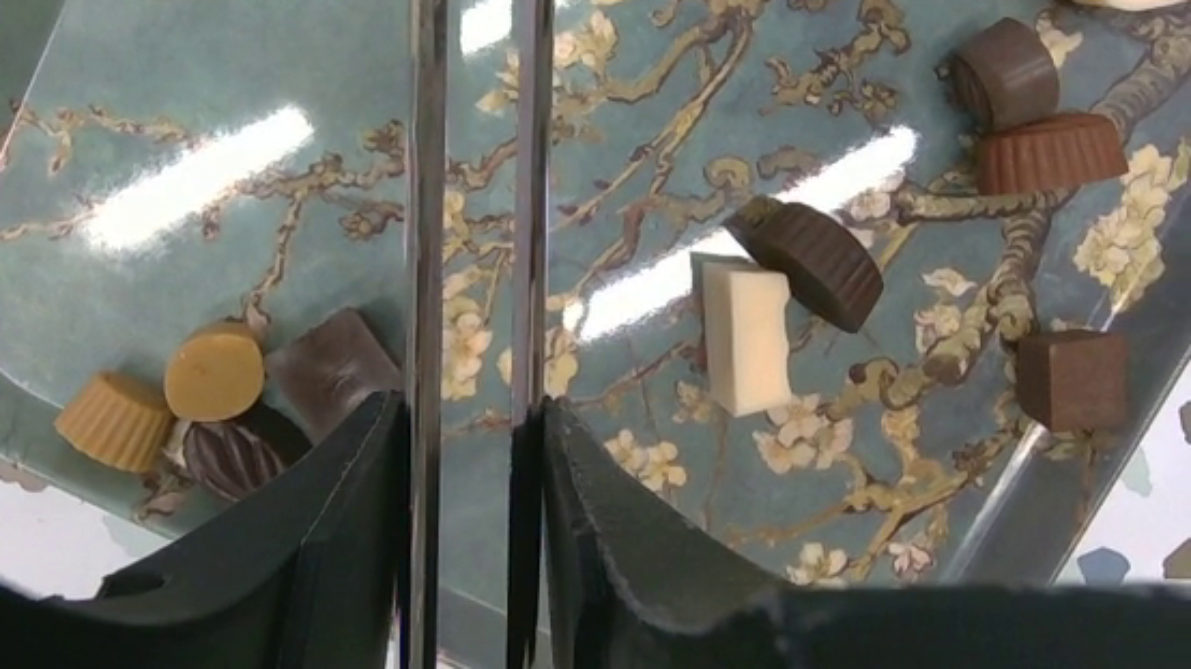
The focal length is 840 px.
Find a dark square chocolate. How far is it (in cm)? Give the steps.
Position in the image: (1073, 371)
Endpoints: (1070, 332), (1073, 429)
Apparent size = √((1073 - 1070)² + (429 - 332)²) = 97 px
Physical size ≈ 2.5 cm
Distance = focal length · physical size / apparent size = 840 · 2.5 / 97 = 21.6 cm
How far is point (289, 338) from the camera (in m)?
0.218
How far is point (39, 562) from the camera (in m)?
0.229
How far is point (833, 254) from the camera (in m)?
0.197
